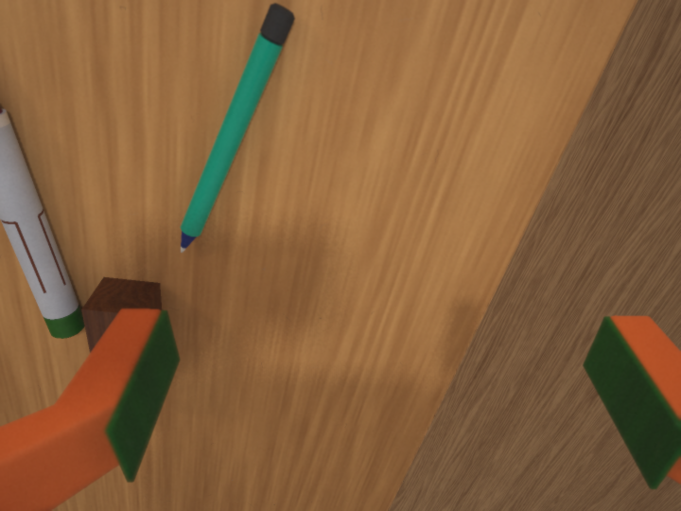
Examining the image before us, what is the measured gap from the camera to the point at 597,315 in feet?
3.427

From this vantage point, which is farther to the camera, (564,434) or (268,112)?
(564,434)

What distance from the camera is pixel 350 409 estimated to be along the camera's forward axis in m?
0.255

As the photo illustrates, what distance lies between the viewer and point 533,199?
7.39 inches

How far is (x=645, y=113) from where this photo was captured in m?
0.799

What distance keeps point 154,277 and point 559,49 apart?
0.179 m

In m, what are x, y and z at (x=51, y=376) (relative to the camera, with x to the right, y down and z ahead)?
(-0.145, 0.061, 0.237)

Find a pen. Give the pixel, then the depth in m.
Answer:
[236, 119], 0.160 m

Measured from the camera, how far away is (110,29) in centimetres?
15.2

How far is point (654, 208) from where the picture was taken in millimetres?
900

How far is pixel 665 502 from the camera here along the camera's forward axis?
1.470 m

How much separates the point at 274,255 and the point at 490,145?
0.096 metres

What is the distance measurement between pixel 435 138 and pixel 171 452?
0.228 meters

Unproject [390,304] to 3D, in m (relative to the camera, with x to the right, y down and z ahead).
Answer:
(0.023, 0.022, 0.216)

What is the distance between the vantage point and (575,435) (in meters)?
1.278

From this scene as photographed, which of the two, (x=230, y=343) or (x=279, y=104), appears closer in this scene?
(x=279, y=104)

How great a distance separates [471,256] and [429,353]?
5.8cm

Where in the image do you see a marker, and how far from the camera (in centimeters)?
(34, 239), 17.9 centimeters

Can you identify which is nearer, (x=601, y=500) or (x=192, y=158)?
(x=192, y=158)
